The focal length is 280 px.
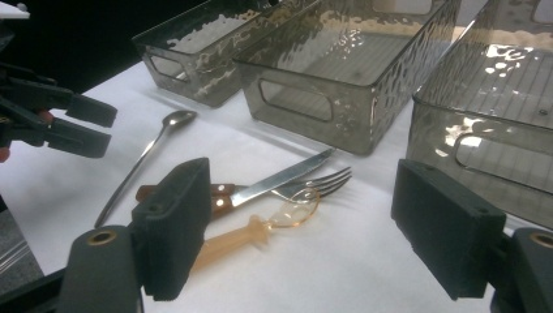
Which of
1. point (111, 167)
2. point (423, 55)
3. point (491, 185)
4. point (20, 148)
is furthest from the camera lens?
point (20, 148)

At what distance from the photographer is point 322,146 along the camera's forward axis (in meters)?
0.285

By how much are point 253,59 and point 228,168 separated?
125mm

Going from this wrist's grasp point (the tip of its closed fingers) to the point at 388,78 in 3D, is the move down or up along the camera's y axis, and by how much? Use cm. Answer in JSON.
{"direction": "up", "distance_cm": 7.0}

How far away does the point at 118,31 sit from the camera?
0.895 metres

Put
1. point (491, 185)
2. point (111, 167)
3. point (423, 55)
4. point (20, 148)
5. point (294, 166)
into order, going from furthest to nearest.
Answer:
point (20, 148) → point (111, 167) → point (423, 55) → point (294, 166) → point (491, 185)

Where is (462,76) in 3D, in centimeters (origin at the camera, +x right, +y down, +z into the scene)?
(19.5, -8.5, 29.5)

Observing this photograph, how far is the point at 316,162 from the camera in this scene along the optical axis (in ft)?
0.854

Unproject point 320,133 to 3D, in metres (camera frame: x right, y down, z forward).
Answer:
(0.043, -0.023, 0.277)

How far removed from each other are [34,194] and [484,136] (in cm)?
42.7

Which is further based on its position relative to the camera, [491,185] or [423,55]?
[423,55]

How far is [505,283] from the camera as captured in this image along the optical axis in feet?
0.206

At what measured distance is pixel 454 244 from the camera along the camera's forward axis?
0.072m

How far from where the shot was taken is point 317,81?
23.3cm

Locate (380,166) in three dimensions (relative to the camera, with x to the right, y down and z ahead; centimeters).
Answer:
(9.3, 0.8, 25.4)

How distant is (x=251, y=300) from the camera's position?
192 millimetres

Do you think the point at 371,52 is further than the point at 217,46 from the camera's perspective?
Yes

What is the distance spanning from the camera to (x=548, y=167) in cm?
22.1

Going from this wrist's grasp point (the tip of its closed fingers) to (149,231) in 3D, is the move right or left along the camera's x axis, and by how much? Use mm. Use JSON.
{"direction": "left", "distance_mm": 38}

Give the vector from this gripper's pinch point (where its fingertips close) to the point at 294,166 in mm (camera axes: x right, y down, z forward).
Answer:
(8, 2, 150)

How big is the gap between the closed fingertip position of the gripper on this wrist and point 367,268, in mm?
119

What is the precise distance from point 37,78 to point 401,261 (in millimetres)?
351

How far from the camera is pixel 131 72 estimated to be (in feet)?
1.669

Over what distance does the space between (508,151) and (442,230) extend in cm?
22.1

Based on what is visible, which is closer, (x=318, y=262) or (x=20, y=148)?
(x=318, y=262)

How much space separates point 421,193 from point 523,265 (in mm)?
30

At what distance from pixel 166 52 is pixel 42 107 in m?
0.147
